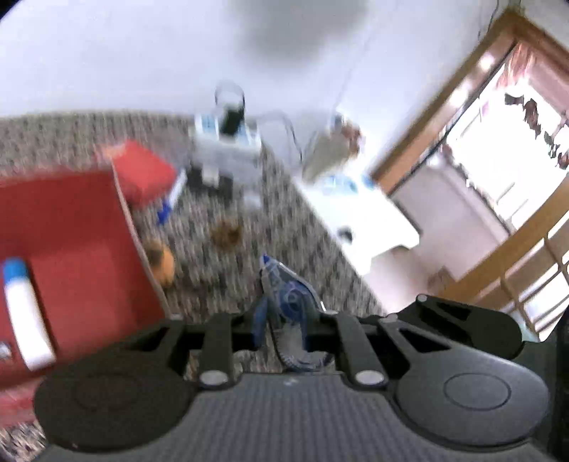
### what is distance of pixel (198,120) to the camera
[A] 0.553 m
[B] 0.806 m
A

### Pixel (158,144) closer than pixel (336,109)?
[A] Yes
[B] No
A

### I want to know how far pixel (350,209) is from the camera.
[A] 1.012 m
[B] 1.918 m
[C] 3.637 m
A

### Along the viewing direction, how far away is pixel (85,285)?
[A] 0.238 m
[B] 0.522 m
A

### Could you check if pixel (72,309) is closer to the camera than 0.5 m?
[A] Yes
[B] No
A

### I want to know how far pixel (132,164) is from the camera.
[A] 0.346 m
[B] 0.186 m
A

### need distance pixel (336,109) to pixel (85,285)
[A] 1.520 m
[B] 0.953 m
B

